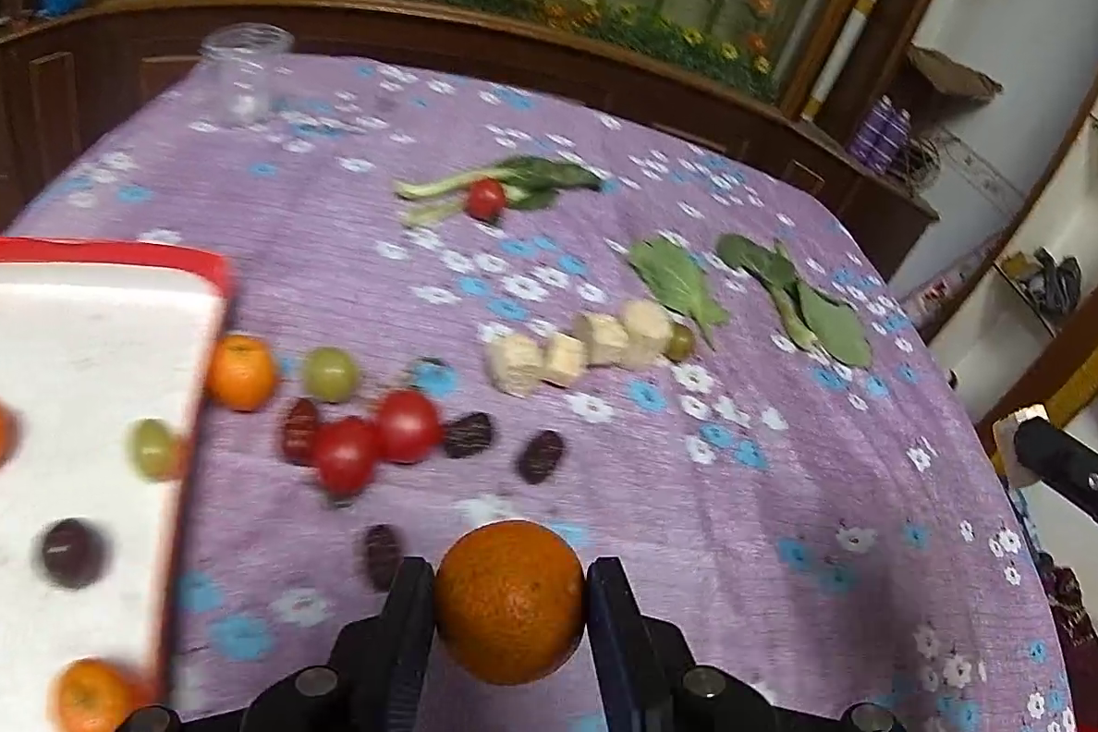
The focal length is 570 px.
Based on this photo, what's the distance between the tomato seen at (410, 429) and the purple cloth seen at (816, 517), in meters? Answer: 0.242 meters.
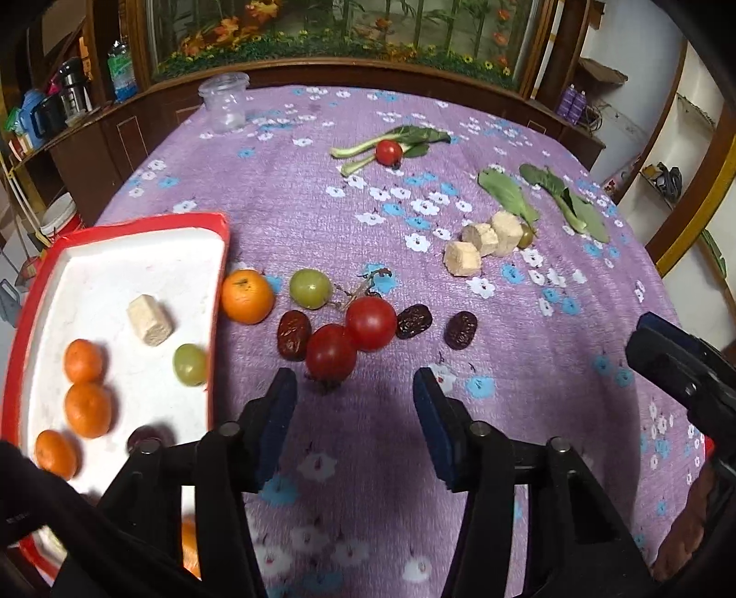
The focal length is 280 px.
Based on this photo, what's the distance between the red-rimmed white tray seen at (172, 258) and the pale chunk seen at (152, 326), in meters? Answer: 0.078 meters.
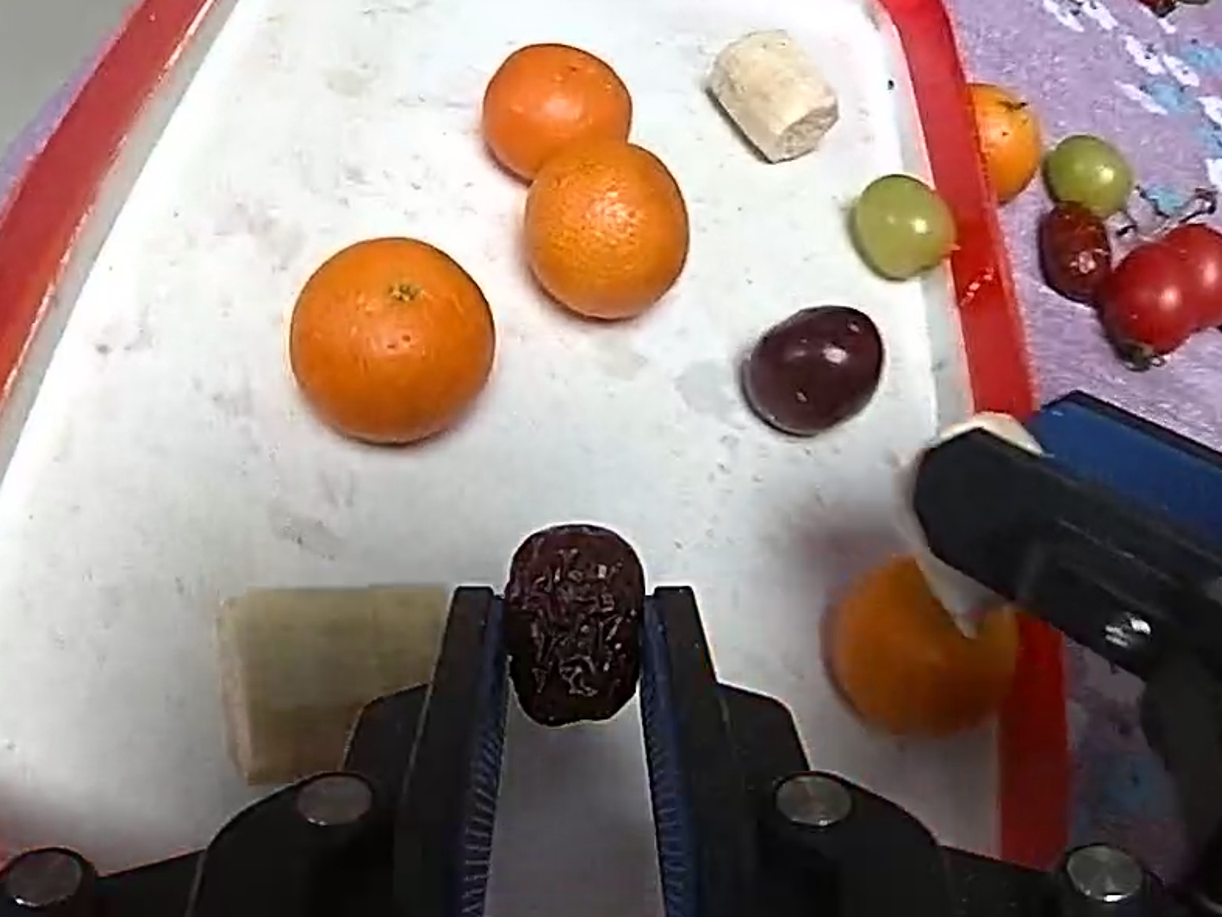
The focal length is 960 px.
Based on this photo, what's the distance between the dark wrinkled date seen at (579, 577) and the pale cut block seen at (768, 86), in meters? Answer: 0.156 meters.
